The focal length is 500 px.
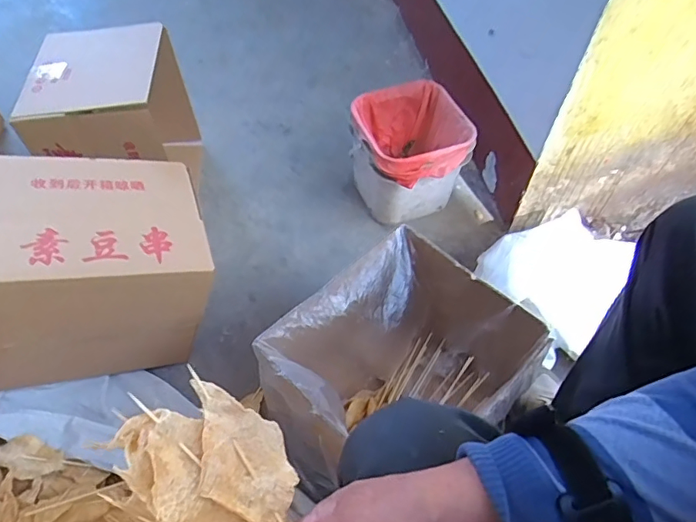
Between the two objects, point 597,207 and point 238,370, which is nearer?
point 238,370

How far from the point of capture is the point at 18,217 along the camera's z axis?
640mm

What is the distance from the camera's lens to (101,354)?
0.778 meters

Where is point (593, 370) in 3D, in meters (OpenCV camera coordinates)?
(0.288, 0.129, 0.604)

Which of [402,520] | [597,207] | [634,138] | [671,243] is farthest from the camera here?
[597,207]

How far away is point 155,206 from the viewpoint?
0.737 metres

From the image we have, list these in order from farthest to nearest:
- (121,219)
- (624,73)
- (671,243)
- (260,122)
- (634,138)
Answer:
(260,122) > (634,138) > (624,73) > (121,219) > (671,243)

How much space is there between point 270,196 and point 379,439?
2.810ft

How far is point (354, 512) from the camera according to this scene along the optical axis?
278mm

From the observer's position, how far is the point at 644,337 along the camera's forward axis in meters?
0.517

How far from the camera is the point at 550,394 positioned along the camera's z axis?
2.649 feet

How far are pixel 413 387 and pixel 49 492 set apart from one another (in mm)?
560

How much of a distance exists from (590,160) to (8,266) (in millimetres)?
926

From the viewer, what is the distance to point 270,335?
25.83 inches

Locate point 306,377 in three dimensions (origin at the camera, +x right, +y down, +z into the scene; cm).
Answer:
(-5.3, 14.5, 62.4)

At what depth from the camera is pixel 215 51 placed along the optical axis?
4.677ft

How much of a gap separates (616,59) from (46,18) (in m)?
1.660

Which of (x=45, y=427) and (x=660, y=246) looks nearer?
(x=660, y=246)

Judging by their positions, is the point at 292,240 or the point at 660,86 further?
the point at 292,240

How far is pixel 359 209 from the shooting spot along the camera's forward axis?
3.605 feet

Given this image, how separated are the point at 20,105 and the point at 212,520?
881 millimetres

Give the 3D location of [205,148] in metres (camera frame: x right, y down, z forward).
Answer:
(-0.343, -0.268, 1.187)

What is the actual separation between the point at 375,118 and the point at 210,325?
532mm
